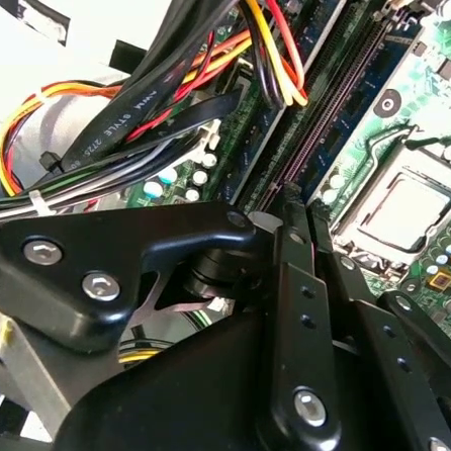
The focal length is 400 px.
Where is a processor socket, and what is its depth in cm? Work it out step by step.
Pixel: (417, 191)
Edge pixels: (368, 253), (443, 160)
Apparent size = sqrt((443 - 368)**2 + (253 - 160)**2) = 119 px
Actual size ~ 5.5 cm
Distance = focal length * actual size / apparent size = 400 * 5.5 / 119 = 18.5 cm
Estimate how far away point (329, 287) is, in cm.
11.6
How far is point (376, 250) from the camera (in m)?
0.200
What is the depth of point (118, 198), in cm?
18.8
